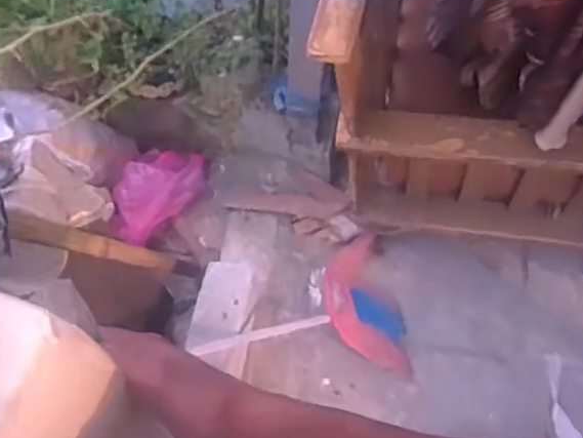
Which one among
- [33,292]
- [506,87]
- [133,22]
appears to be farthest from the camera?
[133,22]

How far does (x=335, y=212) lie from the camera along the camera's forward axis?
4.790ft

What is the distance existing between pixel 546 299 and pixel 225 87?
948mm

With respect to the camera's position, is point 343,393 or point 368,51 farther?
point 343,393

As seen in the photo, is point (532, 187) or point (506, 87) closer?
point (506, 87)

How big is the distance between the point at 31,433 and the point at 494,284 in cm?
135.1

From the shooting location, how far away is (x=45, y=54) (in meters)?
1.33

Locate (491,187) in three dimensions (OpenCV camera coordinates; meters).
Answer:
(0.408, -0.065, 1.293)

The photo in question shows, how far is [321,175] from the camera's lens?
60.06 inches

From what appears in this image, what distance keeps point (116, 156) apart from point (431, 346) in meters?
0.89

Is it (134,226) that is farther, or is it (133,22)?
(134,226)

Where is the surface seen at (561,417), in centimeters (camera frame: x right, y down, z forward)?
(59.6, 43.8, 139.6)

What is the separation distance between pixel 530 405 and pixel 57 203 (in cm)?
109.9

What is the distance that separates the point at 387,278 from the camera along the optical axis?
1.57m

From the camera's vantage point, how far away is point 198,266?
4.902 feet

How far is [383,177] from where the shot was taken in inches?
55.01

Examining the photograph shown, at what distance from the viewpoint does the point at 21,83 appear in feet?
4.42

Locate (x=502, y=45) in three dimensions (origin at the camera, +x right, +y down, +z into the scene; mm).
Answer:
(314, -257, 940)

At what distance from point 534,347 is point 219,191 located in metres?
0.87

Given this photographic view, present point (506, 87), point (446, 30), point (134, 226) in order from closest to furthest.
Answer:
point (506, 87) → point (446, 30) → point (134, 226)

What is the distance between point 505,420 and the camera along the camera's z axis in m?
1.41

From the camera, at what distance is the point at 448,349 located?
4.798 feet

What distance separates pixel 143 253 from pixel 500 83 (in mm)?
707
